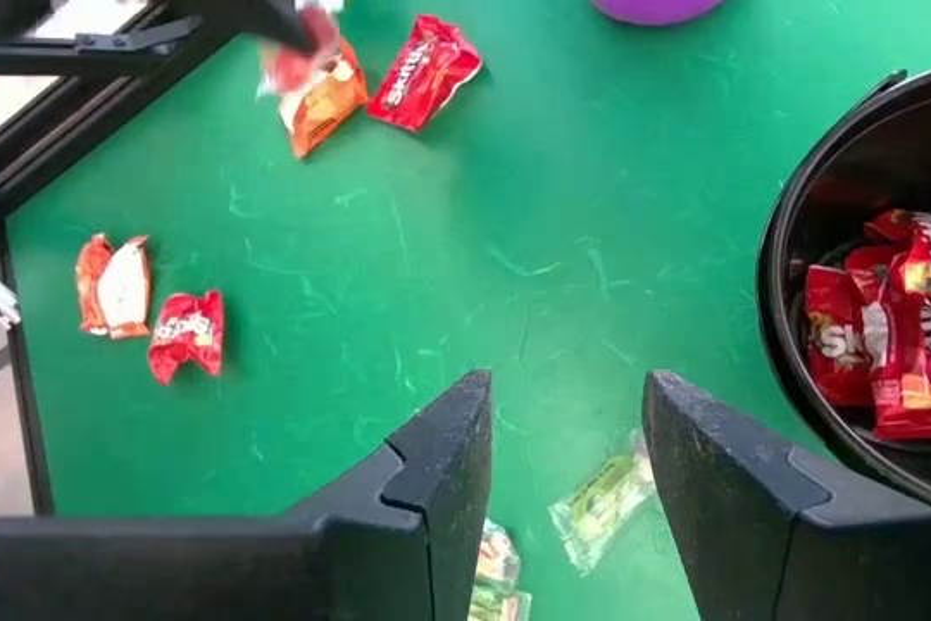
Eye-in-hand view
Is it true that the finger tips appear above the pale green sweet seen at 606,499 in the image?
yes

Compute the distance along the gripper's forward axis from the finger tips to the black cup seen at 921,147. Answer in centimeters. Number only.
12.6

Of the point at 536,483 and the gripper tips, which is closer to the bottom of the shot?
the point at 536,483

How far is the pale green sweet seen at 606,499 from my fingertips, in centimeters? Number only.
20.5

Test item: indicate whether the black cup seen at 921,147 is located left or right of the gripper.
right

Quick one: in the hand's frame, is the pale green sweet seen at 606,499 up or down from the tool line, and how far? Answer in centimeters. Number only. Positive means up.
-14.2

